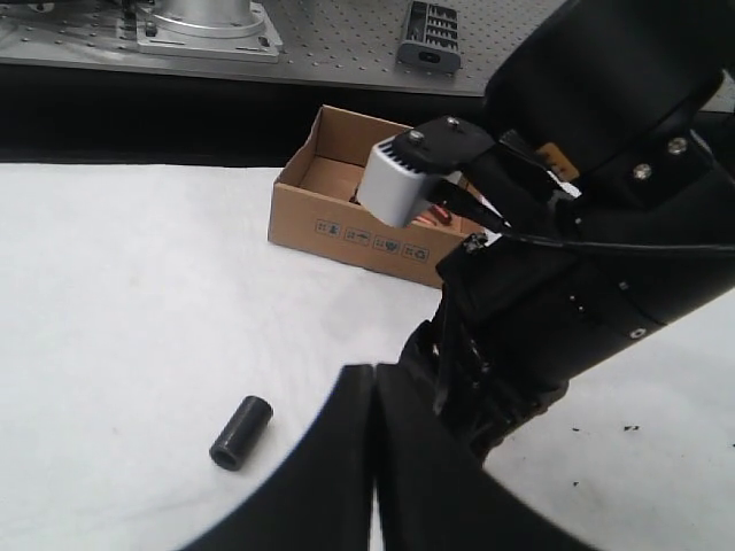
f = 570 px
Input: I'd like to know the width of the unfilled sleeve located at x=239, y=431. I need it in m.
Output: It's about 0.018 m across.
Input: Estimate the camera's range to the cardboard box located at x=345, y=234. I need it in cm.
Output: Approximately 39.7 cm.
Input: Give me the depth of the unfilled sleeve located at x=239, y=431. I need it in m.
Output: I'd say 0.273 m.
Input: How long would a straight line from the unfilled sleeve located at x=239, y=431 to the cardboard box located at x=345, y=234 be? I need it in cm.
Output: Just about 16.4 cm.
